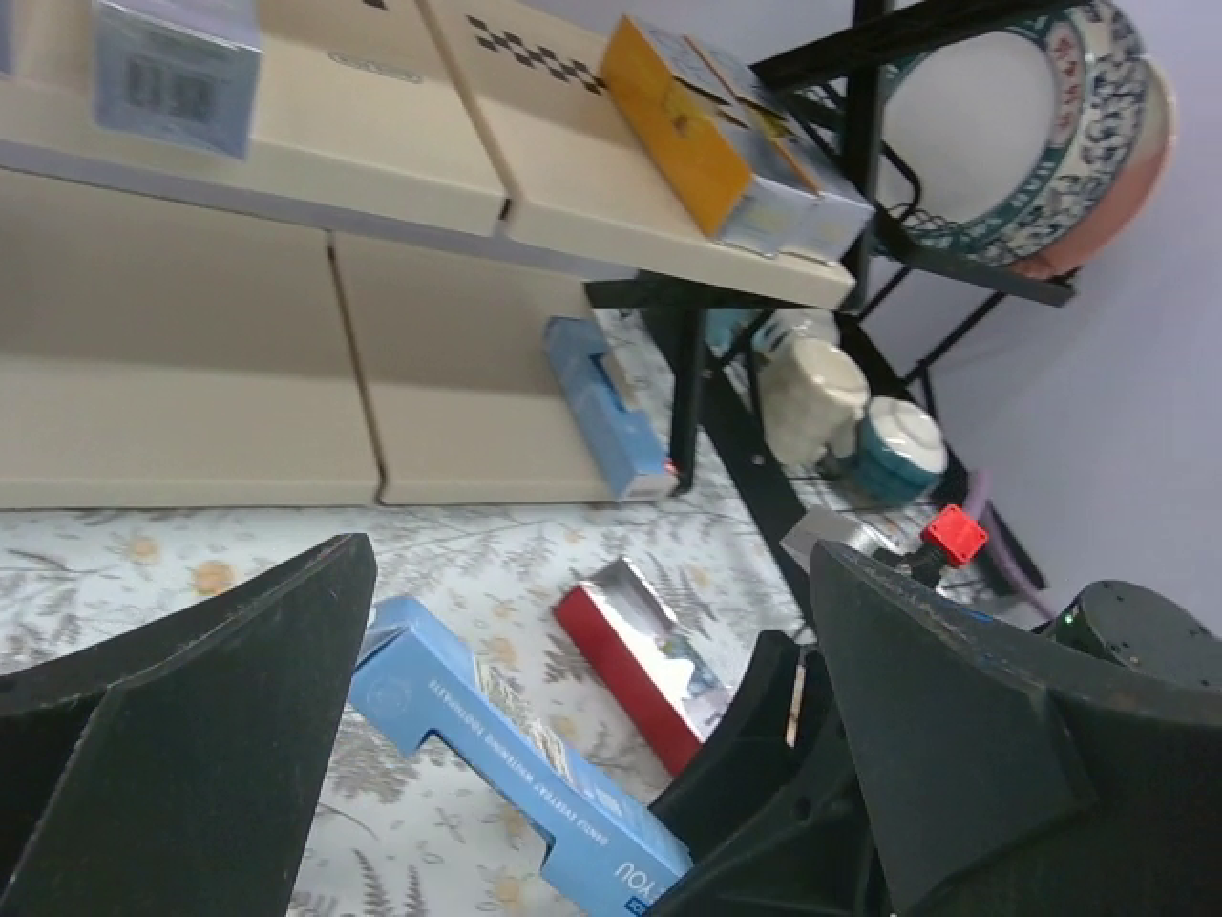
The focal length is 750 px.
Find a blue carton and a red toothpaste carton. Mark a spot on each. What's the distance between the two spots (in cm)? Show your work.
Blue carton: at (638, 472), depth ≈ 51.7 cm
Red toothpaste carton: at (621, 625), depth ≈ 45.4 cm
Gap in the image plane ≈ 9.3 cm
Depth gap = 51.7 - 45.4 = 6.3 cm
Distance = √(gap in the image plane² + depth gap²) = √(9.3² + 6.3²) = 11.2 cm
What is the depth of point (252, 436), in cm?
42.9
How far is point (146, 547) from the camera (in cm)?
38.9
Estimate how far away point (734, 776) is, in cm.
30.9
